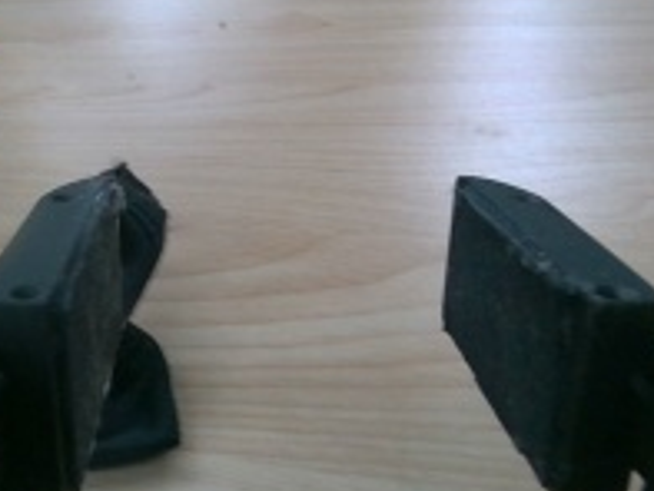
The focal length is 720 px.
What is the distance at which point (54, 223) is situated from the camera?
0.280 ft

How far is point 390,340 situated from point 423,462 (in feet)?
0.124

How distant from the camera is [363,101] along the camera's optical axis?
11.87 inches

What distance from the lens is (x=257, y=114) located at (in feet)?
0.979

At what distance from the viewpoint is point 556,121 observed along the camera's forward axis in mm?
281

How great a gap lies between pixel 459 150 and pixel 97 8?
0.808 feet

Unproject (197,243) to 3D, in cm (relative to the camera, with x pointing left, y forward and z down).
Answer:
(4.4, 24.0, -0.1)

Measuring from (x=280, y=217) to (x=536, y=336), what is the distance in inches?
6.76

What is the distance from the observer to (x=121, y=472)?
7.04 inches

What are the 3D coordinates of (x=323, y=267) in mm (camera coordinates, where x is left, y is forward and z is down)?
(2, 230, 7)

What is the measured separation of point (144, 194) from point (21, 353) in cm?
13.2

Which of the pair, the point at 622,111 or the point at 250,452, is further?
the point at 622,111

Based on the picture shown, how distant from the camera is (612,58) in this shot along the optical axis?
312 mm

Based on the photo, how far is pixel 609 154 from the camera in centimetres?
26.4

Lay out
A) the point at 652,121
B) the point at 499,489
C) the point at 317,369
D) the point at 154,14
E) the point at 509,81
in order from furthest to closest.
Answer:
the point at 154,14 → the point at 509,81 → the point at 652,121 → the point at 317,369 → the point at 499,489

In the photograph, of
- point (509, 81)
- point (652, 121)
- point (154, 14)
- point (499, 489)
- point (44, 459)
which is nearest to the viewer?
point (44, 459)

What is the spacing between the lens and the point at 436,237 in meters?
0.237

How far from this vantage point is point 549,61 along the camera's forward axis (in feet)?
1.033

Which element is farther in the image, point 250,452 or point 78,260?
point 250,452

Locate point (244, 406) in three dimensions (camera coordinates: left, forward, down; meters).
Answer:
(0.022, 0.193, 0.042)

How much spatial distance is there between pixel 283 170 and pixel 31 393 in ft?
0.665

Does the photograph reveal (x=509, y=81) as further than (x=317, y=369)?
Yes

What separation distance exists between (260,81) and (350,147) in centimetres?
6.7
